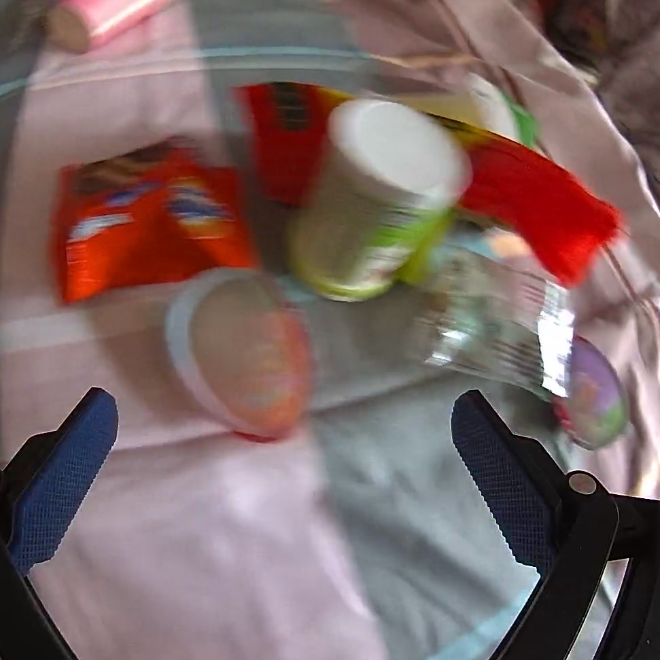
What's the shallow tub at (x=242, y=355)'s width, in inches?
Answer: It's about 2.3 in across.
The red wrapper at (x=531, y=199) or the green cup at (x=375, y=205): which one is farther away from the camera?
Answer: The red wrapper is farther.
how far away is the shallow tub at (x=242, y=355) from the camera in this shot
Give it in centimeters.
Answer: 16.2 cm, roughly.
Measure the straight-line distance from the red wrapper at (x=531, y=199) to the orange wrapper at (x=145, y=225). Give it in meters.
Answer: ~0.179 m
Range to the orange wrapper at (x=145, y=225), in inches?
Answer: Roughly 6.7 in.
